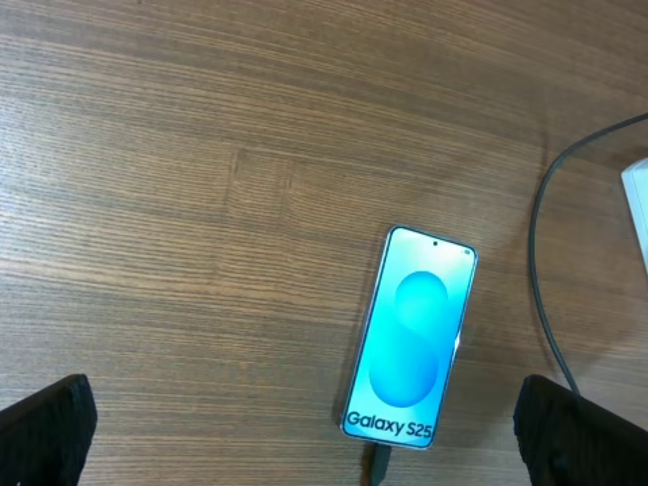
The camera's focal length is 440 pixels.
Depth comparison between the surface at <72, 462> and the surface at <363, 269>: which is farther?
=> the surface at <363, 269>
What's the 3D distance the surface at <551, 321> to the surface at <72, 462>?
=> 13.7 inches
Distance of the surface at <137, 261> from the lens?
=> 10.3 inches
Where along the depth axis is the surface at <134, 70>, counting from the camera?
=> 10.3 inches
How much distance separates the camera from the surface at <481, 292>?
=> 12.9 inches
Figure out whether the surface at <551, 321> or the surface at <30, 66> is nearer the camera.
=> the surface at <30, 66>
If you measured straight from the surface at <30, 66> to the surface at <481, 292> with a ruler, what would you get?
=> 13.0 inches
